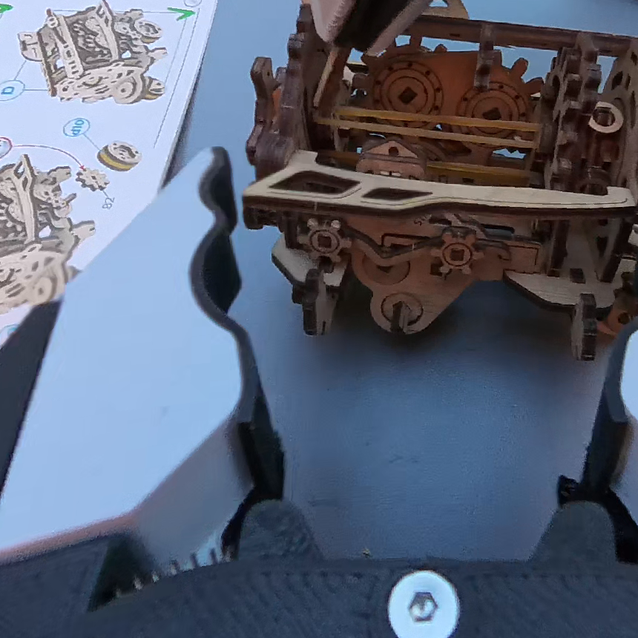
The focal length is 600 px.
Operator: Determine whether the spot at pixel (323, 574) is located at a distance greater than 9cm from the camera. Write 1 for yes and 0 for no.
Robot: 0
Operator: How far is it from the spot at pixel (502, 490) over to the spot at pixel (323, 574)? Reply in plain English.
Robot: About 10.7cm apart.
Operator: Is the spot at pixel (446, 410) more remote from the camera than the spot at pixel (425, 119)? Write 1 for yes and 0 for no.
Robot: 1
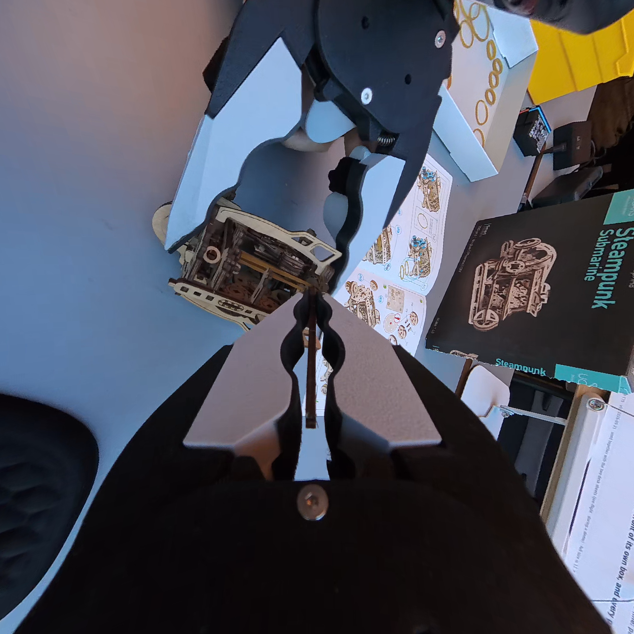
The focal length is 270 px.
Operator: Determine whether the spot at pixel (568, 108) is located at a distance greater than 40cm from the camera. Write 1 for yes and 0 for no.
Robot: 1
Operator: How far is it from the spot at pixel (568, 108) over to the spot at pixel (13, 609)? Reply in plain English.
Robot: About 92.4cm apart.
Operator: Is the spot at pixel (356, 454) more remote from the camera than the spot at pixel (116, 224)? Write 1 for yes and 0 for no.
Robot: 0
